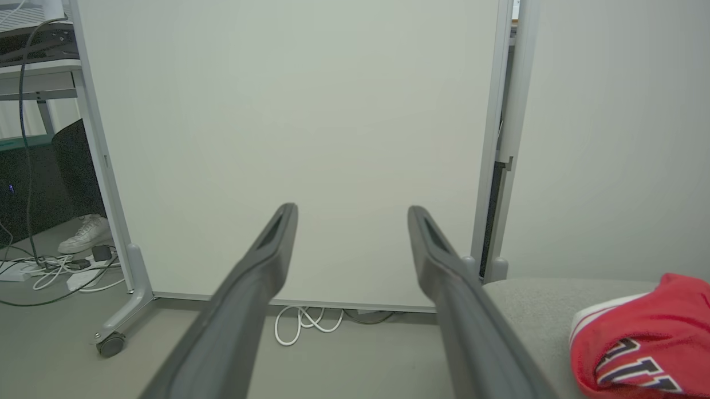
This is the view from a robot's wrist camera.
Input: Is it the case that the spot at pixel [63, 256] is closer to the camera than the spot at pixel [418, 115]?
Output: nope
Input: For my depth test, please say which of the spot at pixel [151, 307] and the spot at pixel [375, 274] is the farther object.
Output: the spot at pixel [151, 307]
Input: Quick check: how far is the spot at pixel [418, 115] from the spot at pixel [322, 251] (centimetres)?
Output: around 42.1 centimeters
